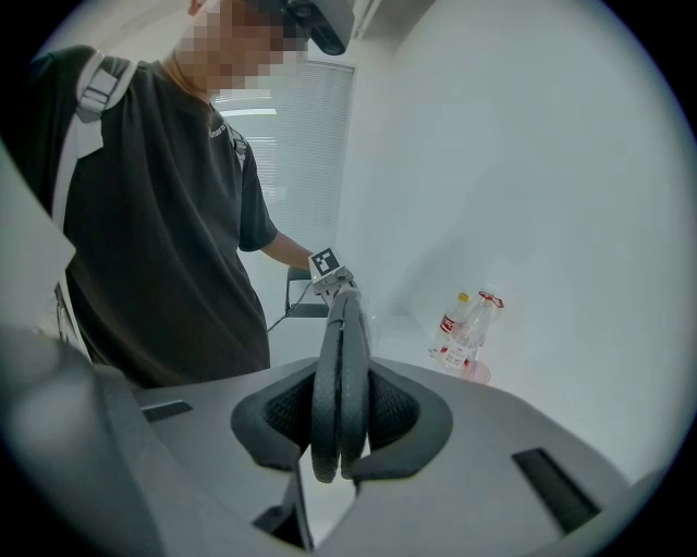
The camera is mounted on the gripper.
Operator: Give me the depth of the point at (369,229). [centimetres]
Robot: 115.7
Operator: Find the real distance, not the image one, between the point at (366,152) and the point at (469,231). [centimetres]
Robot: 104.5
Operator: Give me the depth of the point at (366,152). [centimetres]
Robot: 105.5
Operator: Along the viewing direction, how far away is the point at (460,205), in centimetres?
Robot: 43.9
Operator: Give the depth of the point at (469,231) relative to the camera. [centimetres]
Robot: 41.3
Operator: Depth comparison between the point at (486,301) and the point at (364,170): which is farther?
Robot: point at (364,170)
